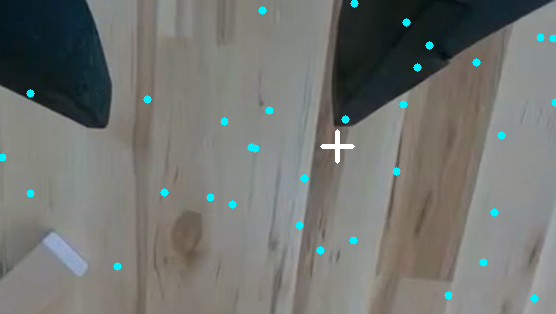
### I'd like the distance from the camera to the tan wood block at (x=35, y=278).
29 cm

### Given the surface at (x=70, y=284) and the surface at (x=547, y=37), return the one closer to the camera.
the surface at (x=547, y=37)

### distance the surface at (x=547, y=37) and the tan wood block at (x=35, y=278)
31 cm

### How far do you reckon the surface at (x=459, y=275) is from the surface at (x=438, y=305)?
2 cm

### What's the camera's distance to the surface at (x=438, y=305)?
30 cm

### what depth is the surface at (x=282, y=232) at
29 cm

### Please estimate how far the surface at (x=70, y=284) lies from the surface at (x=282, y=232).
14 cm

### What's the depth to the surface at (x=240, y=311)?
30 cm

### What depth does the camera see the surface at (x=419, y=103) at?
27 cm

